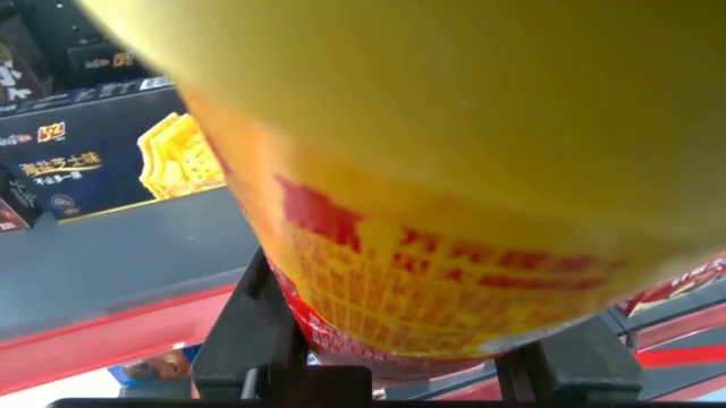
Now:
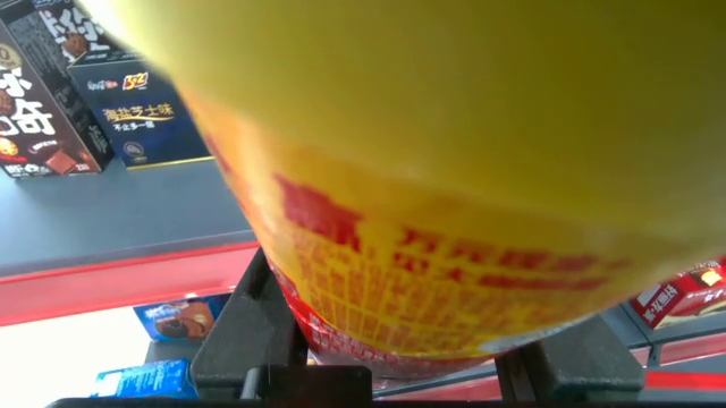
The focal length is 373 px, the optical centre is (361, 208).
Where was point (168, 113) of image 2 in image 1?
[95, 162]
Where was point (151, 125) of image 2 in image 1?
[78, 175]
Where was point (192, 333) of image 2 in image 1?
[164, 374]
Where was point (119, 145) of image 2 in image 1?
[45, 199]
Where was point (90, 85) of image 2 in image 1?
[0, 141]
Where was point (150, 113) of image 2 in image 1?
[74, 164]
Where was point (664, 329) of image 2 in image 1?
[637, 315]
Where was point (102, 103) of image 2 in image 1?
[18, 158]
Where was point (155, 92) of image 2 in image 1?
[76, 141]
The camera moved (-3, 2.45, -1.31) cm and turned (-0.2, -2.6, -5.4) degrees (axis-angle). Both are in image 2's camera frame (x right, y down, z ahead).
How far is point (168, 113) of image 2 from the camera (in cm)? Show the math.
In image 1: (95, 162)
Lens distortion: small
Corrected for the turn = (95, 162) rotated by (0.2, 2.6, 5.4) degrees = (125, 139)
Shift in x = 125 - 168 = -43 px
Pixels from centre = 125 - 361 = -236 px
Depth = (focal length · move right - pixels from centre · move ahead) / shift = (373 · (-3) - (-236) · (-1.31)) / (-43) = (-1119 - 309.16) / (-43) = -1428.16 / (-43) = 33.2 cm
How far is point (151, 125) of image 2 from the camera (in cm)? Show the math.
In image 1: (78, 175)
Lens distortion: small
Corrected for the turn = (78, 175) rotated by (0.2, 2.6, 5.4) degrees = (108, 150)
Shift in x = 108 - 151 = -43 px
Pixels from centre = 108 - 361 = -253 px
Depth = (focal length · move right - pixels from centre · move ahead) / shift = (373 · (-3) - (-253) · (-1.31)) / (-43) = (-1119 - 331.43) / (-43) = -1450.43 / (-43) = 33.7 cm
